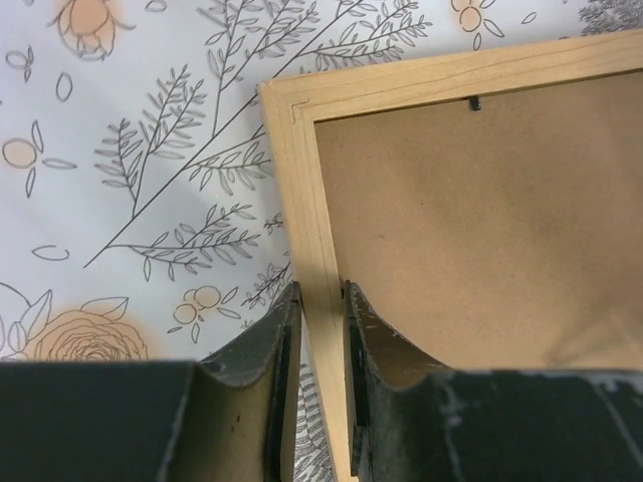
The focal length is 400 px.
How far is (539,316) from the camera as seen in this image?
6.98 inches

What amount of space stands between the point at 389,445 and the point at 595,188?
0.169 m

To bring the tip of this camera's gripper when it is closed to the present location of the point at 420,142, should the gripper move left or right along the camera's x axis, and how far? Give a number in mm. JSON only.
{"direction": "right", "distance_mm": 38}

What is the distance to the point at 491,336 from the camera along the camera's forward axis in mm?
174

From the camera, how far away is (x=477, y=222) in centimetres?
16.3

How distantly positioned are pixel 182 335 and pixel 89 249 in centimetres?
4.6

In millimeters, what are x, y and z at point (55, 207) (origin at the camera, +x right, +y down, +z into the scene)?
(-92, -12, 132)

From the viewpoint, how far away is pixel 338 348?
0.510ft

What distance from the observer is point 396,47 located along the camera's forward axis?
0.491 feet

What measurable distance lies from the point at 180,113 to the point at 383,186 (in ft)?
0.255

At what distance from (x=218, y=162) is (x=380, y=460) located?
113 mm

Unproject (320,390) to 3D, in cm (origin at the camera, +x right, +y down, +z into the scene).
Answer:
(-0.3, 6.0, 15.8)

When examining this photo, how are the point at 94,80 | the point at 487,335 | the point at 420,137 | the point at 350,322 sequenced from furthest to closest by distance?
the point at 487,335 → the point at 420,137 → the point at 94,80 → the point at 350,322

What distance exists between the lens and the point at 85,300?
0.140m

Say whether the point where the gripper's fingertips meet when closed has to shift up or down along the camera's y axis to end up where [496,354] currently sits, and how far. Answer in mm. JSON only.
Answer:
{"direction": "down", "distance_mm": 31}

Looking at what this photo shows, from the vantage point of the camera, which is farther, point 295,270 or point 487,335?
point 487,335

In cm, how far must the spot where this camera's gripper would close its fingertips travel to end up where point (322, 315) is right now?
0.8

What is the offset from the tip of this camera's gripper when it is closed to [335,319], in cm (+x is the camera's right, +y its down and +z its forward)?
(0.5, 1.0, 0.2)

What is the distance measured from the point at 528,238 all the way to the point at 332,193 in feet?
0.293

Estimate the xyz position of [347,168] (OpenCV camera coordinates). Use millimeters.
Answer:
(7, -28, 148)

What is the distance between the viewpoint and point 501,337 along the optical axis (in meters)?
0.175

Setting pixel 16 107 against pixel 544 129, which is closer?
pixel 16 107

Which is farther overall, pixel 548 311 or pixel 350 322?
pixel 548 311

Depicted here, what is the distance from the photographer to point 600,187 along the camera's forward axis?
17.3 cm

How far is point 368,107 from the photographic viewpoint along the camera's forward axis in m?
0.139

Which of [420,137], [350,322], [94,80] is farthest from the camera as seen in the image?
[420,137]

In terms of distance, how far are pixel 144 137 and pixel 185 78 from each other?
0.024 metres
